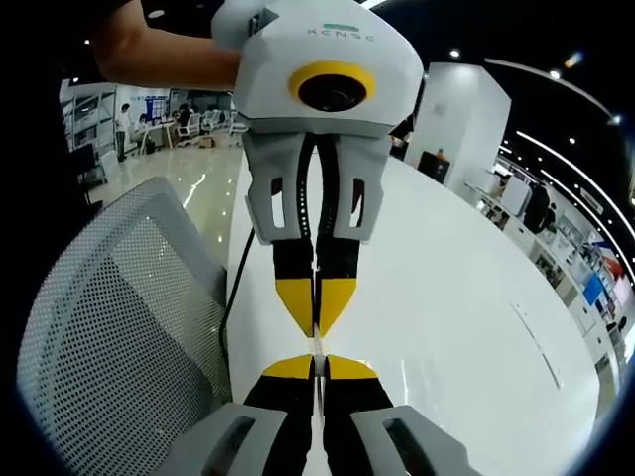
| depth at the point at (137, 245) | 16.6 centimetres |
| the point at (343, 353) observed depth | 21.9 centimetres |
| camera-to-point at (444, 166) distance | 205.0 centimetres |
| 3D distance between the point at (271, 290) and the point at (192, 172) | 340.3 centimetres |
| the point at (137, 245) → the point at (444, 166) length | 276.4 centimetres |
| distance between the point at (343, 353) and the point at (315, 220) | 28.6 centimetres |
